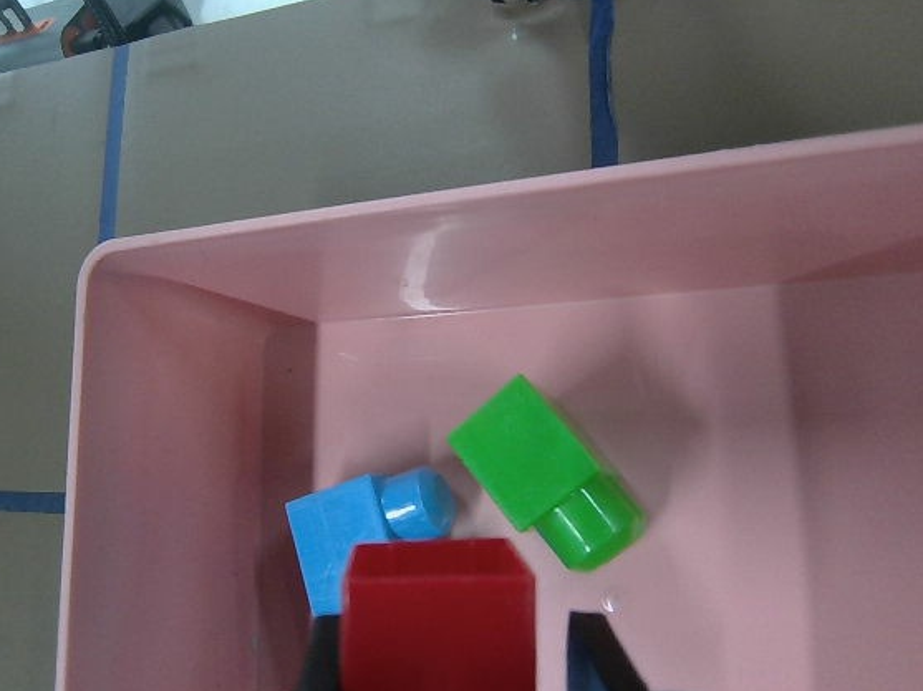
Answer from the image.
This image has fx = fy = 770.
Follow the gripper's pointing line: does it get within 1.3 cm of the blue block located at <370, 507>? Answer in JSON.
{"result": false}
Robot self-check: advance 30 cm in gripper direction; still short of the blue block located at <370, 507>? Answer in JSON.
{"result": false}
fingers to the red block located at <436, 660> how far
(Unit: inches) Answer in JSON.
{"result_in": 1.5}
